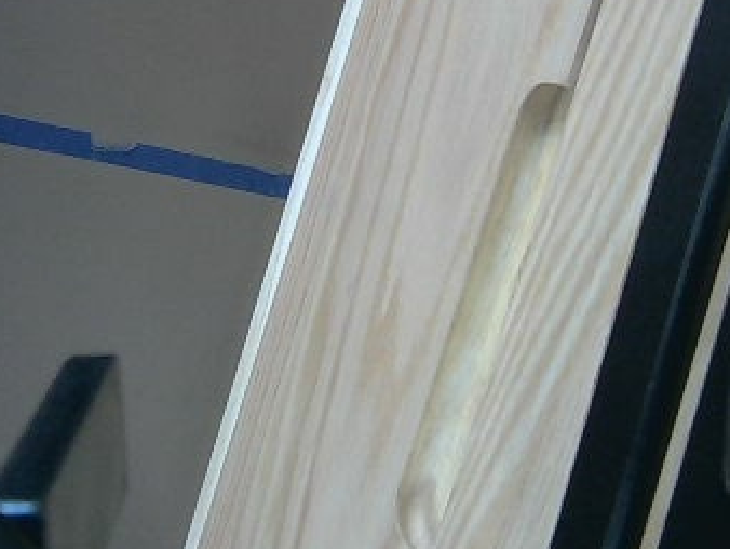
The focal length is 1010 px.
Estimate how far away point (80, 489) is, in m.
0.122
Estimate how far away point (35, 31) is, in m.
0.349
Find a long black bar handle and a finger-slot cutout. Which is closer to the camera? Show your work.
Long black bar handle: at (711, 253), depth ≈ 15.2 cm
Finger-slot cutout: at (495, 316), depth ≈ 26.1 cm
Compare the depths: 15.2 < 26.1
Closer to the camera: long black bar handle
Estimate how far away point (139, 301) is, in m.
0.378
